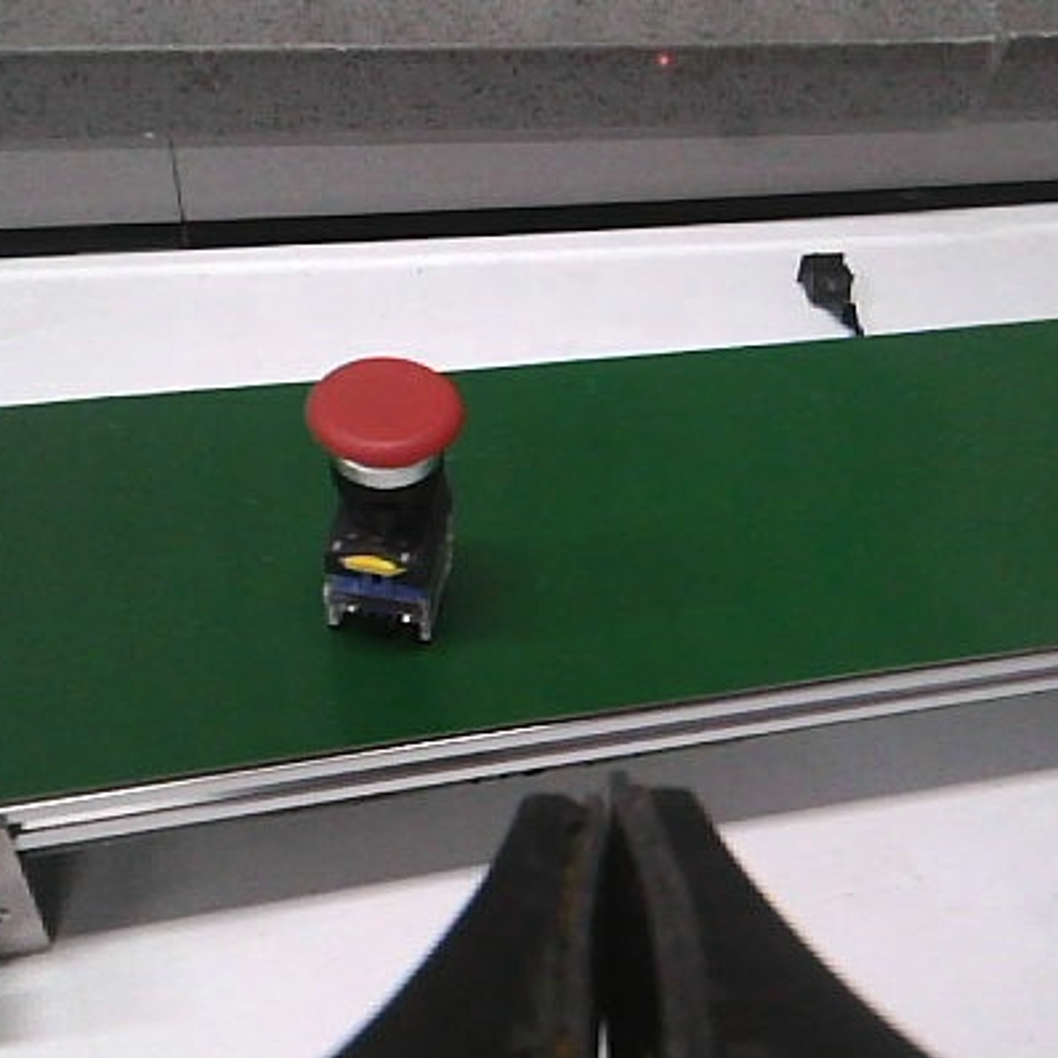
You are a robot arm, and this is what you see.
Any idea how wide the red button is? About 3.8 cm.
